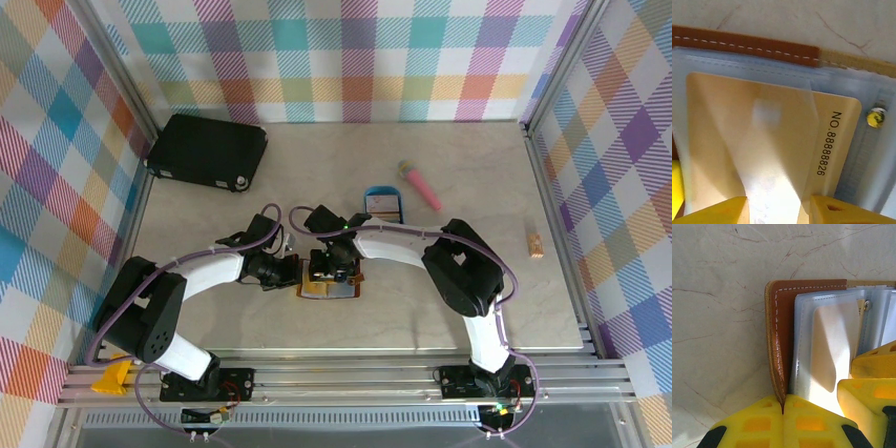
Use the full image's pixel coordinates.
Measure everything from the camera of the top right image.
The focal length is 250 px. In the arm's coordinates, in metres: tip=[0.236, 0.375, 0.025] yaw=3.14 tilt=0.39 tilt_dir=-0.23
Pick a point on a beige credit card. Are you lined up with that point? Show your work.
Beige credit card: at (726, 122)
Spot straight below the gripper: (780, 206)
Error right in the image ≈ -0.017 m
Error up in the image ≈ 0.035 m
Image right, in the arm's axes = (cos(yaw), sin(yaw)) = (cos(3.14), sin(3.14)) = (-1.000, 0.002)
Image up, in the arm's axes = (-sin(yaw), cos(yaw)) = (-0.002, -1.000)
Move = error right × image right + error up × image up = -0.017 × (-1.000, 0.002) + 0.035 × (-0.002, -1.000) = (0.017, -0.035) m
Goal = tip + move = (0.236, 0.375) + (0.017, -0.035) = (0.253, 0.340) m
Length of the move = √(0.017² + (-0.035)²) = 0.039 m
Lined up (within 0.02 m)? 0.039 ≥ 0.02, so no
